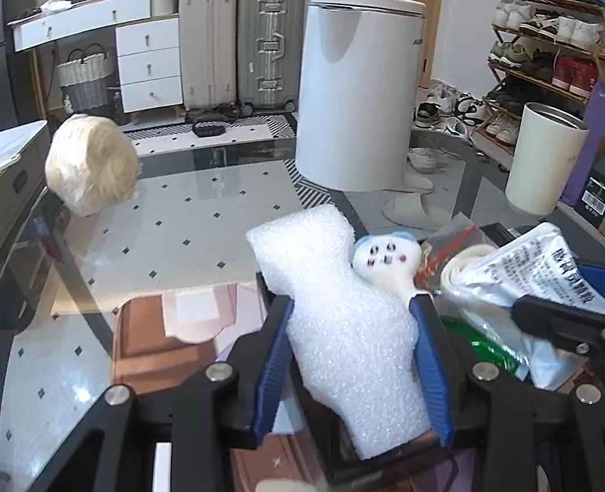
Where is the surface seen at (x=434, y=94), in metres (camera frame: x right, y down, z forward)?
(0.840, -0.982, 2.025)

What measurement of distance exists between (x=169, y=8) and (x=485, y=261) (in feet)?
6.20

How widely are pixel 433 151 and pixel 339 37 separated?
0.920 ft

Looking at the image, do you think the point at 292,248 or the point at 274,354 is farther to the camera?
the point at 292,248

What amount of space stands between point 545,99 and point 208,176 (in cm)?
172.9

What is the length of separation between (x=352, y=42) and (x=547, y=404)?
1.119 ft

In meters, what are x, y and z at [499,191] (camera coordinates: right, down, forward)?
(0.264, -0.071, 0.419)

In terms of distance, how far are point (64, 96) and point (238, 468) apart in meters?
2.19

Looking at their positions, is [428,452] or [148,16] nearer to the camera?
[428,452]

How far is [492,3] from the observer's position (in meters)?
1.56

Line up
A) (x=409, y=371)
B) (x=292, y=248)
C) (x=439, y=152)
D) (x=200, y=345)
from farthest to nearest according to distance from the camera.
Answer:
(x=439, y=152) > (x=200, y=345) > (x=292, y=248) > (x=409, y=371)

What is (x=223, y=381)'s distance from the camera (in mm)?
80

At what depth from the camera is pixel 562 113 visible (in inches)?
12.87

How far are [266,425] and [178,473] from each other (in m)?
0.03

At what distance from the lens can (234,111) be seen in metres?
1.79

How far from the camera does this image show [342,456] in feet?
0.38

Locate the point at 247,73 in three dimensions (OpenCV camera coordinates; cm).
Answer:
(-31.6, -89.3, 168.6)

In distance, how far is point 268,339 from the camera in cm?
9.8

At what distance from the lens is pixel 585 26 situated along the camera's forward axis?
34.22 inches

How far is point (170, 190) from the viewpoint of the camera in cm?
40.4

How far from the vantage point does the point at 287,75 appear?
1.72 metres

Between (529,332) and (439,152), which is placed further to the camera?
(439,152)

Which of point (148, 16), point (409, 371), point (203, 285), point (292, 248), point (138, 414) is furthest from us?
point (148, 16)
